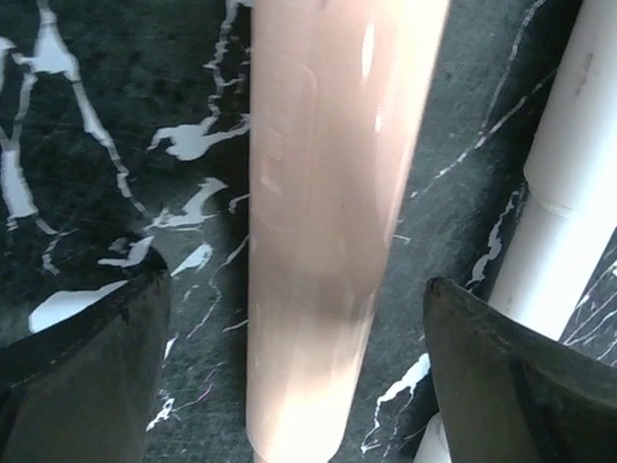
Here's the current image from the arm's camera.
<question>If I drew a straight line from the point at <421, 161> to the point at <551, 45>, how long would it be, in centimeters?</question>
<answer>~5 cm</answer>
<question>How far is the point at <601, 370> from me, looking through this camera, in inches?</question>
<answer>~3 in</answer>
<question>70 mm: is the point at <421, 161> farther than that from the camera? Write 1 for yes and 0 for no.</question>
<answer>1</answer>
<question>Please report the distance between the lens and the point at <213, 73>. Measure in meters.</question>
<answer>~0.12 m</answer>
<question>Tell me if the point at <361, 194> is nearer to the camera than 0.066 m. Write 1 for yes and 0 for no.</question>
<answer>0</answer>
